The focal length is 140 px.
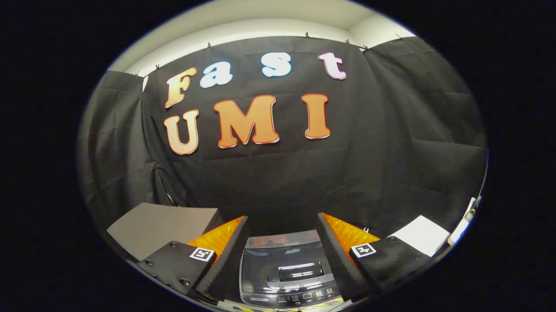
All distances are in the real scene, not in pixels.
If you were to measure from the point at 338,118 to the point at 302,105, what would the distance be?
0.775ft

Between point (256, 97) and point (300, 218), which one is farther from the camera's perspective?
point (300, 218)

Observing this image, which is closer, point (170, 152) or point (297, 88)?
point (297, 88)

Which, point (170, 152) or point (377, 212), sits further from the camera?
point (377, 212)

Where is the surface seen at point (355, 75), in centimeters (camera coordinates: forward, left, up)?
(75.0, -53.8, 73.3)

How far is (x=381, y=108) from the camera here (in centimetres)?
79.3

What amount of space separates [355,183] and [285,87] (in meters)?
0.862

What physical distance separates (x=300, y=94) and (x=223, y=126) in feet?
1.693

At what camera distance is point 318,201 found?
0.919 m

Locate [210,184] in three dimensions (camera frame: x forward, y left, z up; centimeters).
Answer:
(89.4, 50.0, -17.9)

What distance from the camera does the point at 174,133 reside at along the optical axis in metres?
0.788

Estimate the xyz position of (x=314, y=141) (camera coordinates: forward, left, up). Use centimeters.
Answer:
(81.8, -19.4, 13.9)

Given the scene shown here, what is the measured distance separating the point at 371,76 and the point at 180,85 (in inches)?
58.37

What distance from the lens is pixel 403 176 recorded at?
72.1 cm

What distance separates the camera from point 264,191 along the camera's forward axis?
893 mm

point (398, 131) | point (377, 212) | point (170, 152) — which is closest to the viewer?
point (398, 131)

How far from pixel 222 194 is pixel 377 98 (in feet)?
4.574

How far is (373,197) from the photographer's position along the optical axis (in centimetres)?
92.3

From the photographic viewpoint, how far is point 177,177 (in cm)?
92.4

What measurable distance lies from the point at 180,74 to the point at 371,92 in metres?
1.481

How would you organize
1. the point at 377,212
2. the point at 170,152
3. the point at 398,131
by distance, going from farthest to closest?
the point at 377,212
the point at 170,152
the point at 398,131

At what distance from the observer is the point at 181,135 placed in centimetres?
79.7

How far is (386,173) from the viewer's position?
868 mm
